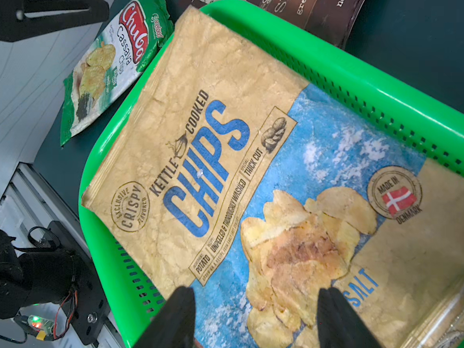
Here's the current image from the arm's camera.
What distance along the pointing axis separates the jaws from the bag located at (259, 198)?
Approx. 11.0 centimetres.
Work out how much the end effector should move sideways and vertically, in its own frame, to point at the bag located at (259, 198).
Right 0.5 centimetres, then down 3.7 centimetres.
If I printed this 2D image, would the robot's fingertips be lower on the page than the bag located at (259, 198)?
Yes.
